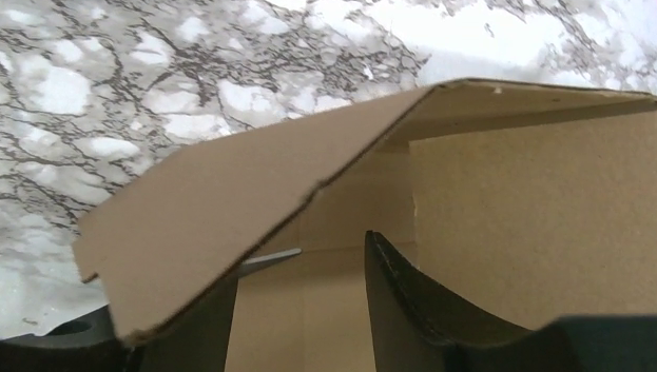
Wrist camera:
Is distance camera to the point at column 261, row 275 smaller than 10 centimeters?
No.

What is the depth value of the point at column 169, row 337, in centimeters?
8.3 centimeters.

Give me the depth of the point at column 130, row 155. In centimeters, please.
21.3 centimeters.

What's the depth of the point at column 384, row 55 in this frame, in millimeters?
297 millimeters.

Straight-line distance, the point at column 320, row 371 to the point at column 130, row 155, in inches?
6.3 inches.

